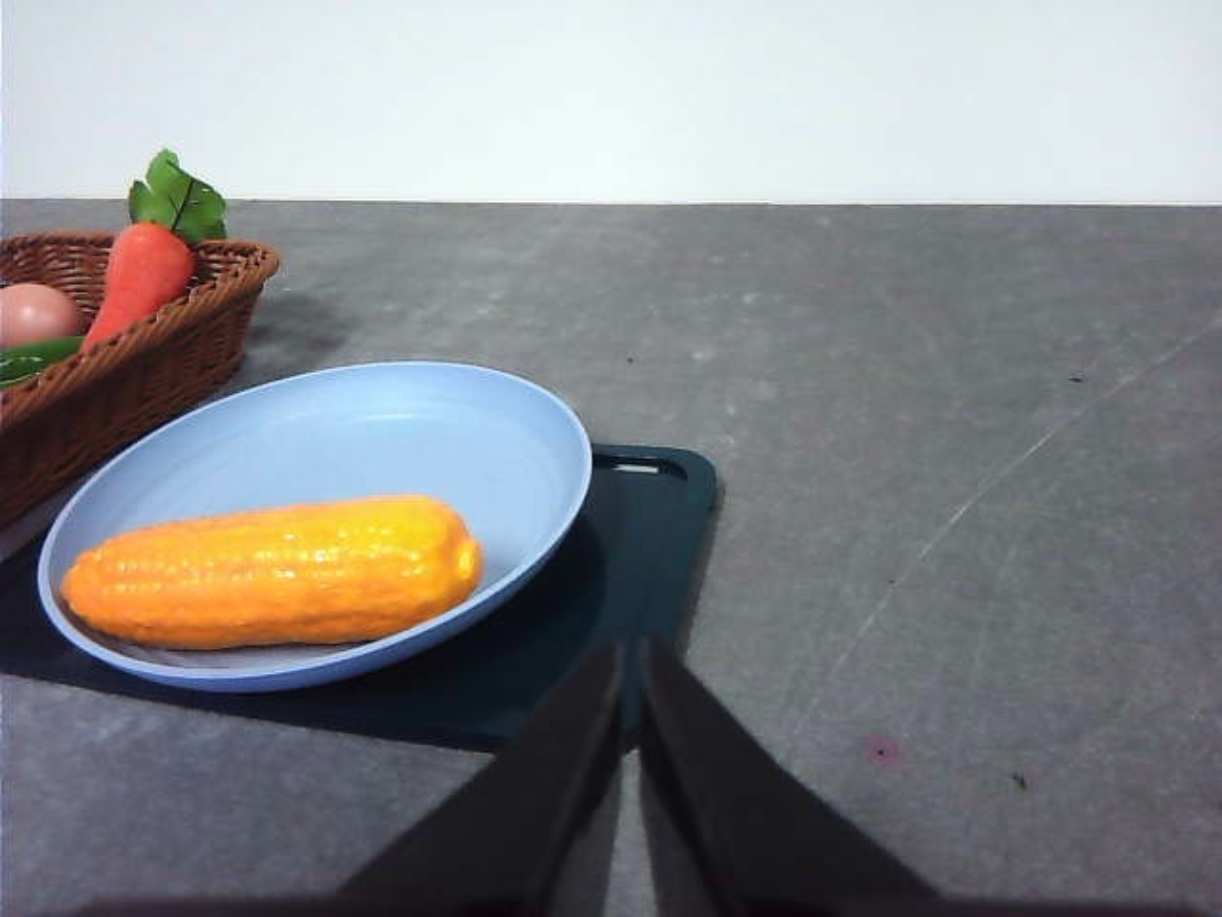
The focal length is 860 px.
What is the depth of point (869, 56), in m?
0.642
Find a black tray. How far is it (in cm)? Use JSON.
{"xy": [617, 581], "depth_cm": 32.0}
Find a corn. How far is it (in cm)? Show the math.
Position in the image: (346, 572)
Endpoints: (66, 600), (480, 556)
Span in pixels = √((480 − 66)² + (600 − 556)²) = 416 px
Real span ≈ 13.4 cm
Distance from the camera = focal length × real span / span in pixels = 860 × 13.4 / 416 = 27.7 cm
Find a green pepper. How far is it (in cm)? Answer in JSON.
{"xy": [23, 362], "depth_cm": 44.4}
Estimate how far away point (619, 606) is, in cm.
30.8
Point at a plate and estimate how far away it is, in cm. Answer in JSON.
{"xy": [478, 438], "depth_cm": 39.2}
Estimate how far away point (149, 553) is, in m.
0.279
